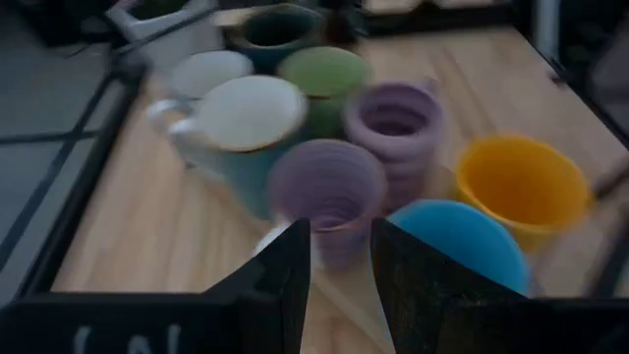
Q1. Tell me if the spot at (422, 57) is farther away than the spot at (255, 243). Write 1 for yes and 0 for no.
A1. 1

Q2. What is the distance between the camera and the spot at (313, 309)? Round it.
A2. It's roughly 0.31 m from the lens.

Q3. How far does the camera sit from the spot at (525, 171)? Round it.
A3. About 0.26 m from the camera.

